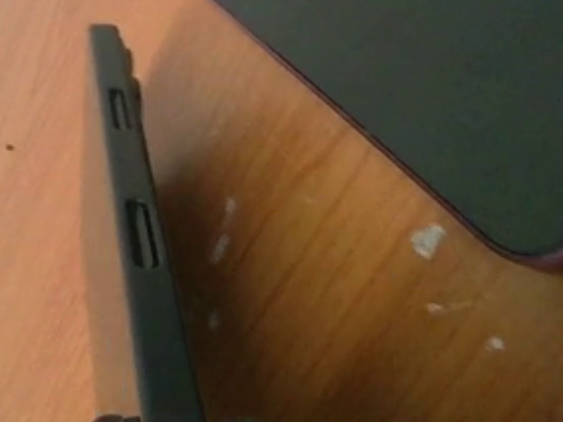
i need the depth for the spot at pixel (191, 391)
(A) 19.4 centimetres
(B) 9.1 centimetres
B
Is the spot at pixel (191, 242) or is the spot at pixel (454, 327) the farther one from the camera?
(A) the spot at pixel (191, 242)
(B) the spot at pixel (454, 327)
A
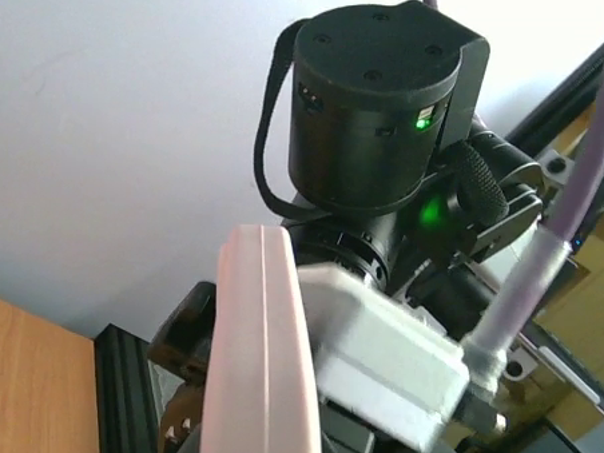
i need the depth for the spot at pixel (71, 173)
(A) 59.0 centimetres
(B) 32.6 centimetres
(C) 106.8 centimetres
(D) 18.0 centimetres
A
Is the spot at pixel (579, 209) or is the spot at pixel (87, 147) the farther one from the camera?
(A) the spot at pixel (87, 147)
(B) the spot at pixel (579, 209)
A
